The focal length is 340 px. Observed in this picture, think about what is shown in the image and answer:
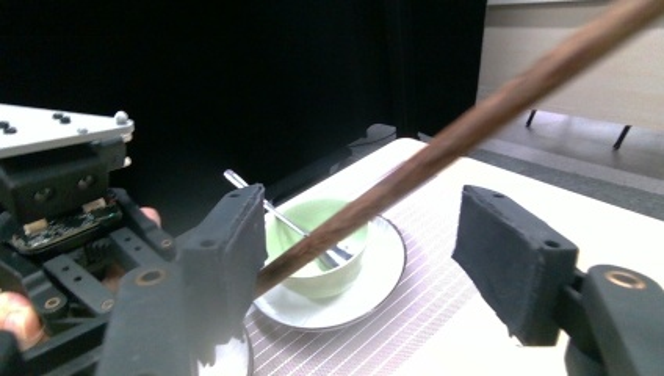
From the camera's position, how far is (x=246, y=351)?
295 millimetres

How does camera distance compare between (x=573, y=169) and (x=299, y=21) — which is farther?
(x=573, y=169)

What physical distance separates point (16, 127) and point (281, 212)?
0.882 ft

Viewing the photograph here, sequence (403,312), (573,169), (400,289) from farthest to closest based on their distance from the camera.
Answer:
(573,169)
(400,289)
(403,312)

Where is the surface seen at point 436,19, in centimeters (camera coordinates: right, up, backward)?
(40.4, 64.3, -130.1)

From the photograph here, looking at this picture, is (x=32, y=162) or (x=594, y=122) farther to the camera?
(x=594, y=122)

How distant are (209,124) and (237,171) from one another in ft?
0.78

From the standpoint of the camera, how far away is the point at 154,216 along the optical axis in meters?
0.22

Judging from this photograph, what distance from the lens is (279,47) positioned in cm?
133.2

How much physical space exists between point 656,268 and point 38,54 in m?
1.29

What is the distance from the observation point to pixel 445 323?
32.2 centimetres

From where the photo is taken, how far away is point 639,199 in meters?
1.26

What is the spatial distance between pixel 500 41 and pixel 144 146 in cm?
150.9

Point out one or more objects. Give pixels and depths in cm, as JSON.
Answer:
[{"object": "saucer", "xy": [386, 265], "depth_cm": 37.9}]

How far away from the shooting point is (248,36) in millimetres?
1236

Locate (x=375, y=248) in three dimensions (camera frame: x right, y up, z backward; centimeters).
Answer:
(5.3, -7.4, -40.9)

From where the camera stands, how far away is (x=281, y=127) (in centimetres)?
147.9

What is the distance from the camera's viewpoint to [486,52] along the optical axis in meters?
1.57
